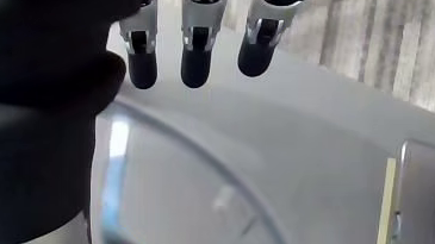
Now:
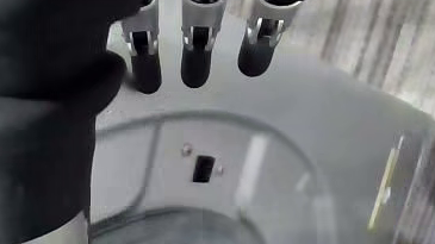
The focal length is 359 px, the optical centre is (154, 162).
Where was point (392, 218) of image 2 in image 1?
out of view
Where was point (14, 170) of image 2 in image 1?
on the gripper
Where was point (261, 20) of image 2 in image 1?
on the gripper
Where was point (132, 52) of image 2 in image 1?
on the gripper
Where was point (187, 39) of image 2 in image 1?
on the gripper
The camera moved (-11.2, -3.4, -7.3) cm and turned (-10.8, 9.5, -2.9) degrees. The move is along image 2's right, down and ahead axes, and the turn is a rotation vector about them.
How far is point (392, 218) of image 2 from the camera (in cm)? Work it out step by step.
Same point in image 1: out of view, so can't triangulate
Depth ~ 45.0 cm
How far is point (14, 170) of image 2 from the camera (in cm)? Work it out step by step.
Same point in image 1: it moves with the camera, so can't triangulate
Depth ~ 4.8 cm
